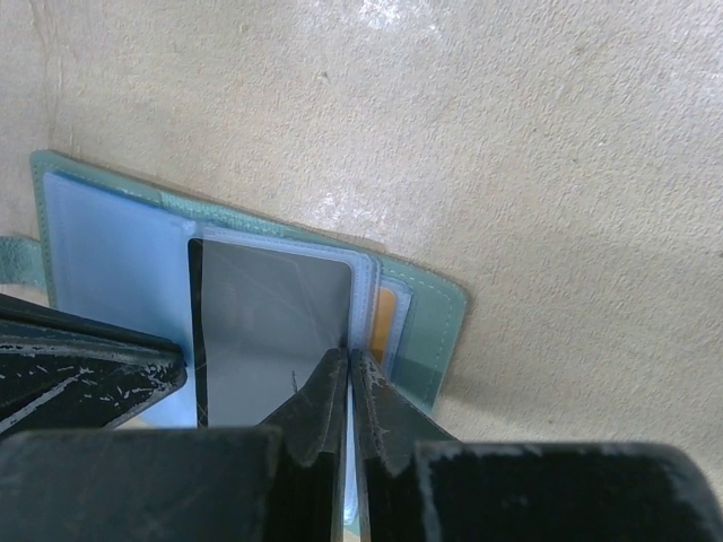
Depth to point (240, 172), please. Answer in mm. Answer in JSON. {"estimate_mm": 149}
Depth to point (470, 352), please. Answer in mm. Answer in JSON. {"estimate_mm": 143}
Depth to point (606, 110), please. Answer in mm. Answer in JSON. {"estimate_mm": 109}
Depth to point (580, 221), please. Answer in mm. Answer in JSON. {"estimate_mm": 120}
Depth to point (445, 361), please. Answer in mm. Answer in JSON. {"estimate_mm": 144}
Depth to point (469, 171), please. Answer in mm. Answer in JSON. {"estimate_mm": 125}
